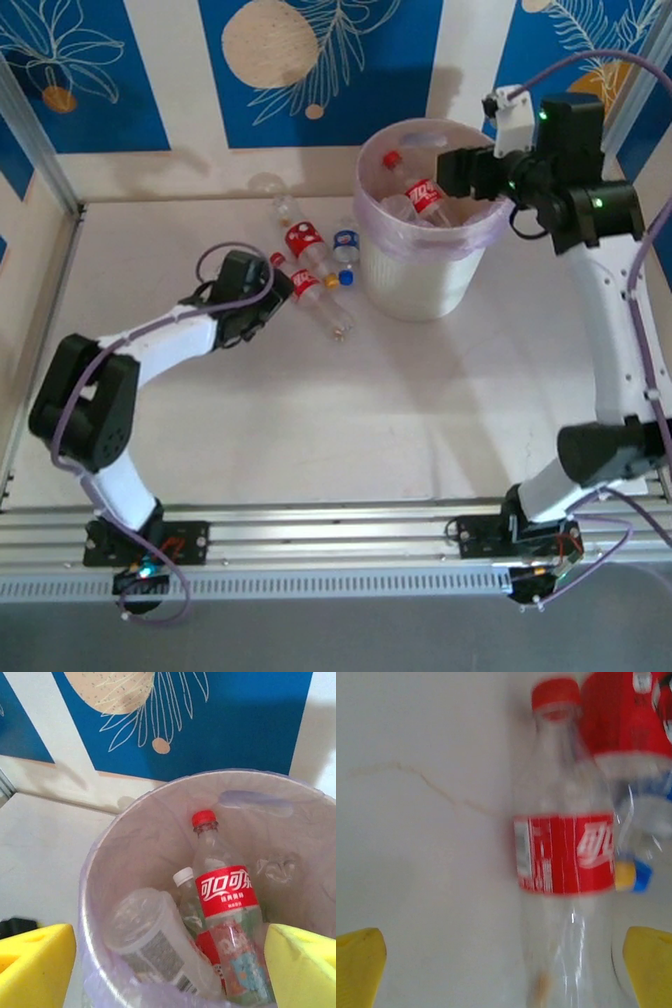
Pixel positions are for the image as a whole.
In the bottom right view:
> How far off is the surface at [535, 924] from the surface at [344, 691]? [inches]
7.3 inches
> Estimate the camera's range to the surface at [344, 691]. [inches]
5.0 inches
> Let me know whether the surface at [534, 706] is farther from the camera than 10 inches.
No
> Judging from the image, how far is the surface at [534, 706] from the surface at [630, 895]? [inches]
7.5 inches
